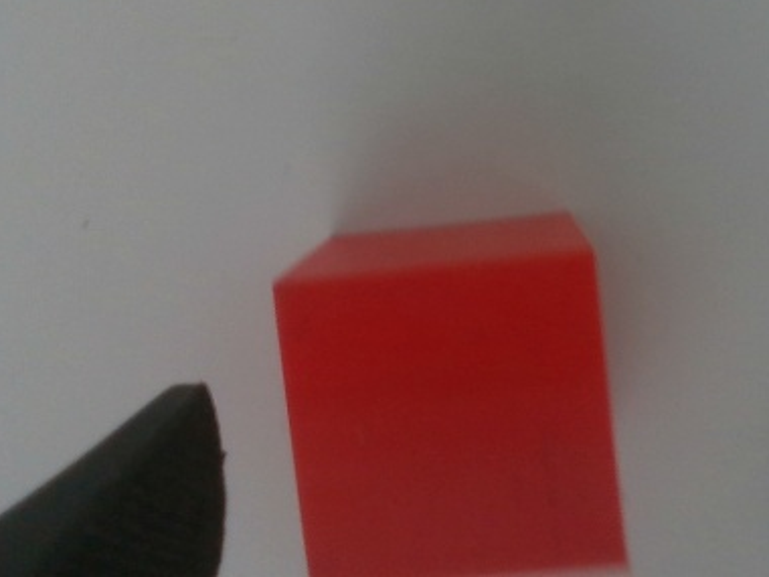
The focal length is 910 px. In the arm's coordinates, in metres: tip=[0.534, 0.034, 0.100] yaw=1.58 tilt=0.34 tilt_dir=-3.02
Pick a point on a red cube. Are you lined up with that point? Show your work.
Red cube: pixel (440, 316)
Spot straight below the gripper: (517, 390)
Gap right in the picture ≈ -0.011 m
Gap up in the picture ≈ 0.012 m
Picture right, in the arm's axes = (cos(yaw), sin(yaw)) = (cos(1.58), sin(1.58)) = (-0.009, 1.000)
Picture up, in the arm's axes = (-sin(yaw), cos(yaw)) = (-1.000, -0.009)
Move = gap right * picture right + gap up * picture up = -0.011 * (-0.009, 1.000) + 0.012 * (-1.000, -0.009) = (-0.012, -0.011) m
Target = tip + move = (0.534, 0.034) + (-0.012, -0.011) = (0.522, 0.023) m
Length of the move = sqrt((-0.012)^2 + (-0.011)^2) = 0.016 m
Lined up (within 0.02 m)? 0.016 < 0.02, so yes
